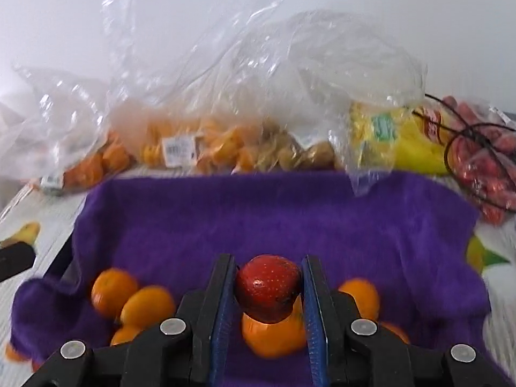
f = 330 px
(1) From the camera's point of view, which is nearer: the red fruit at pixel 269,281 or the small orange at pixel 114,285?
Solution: red fruit
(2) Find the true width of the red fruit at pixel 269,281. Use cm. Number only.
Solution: 2.1
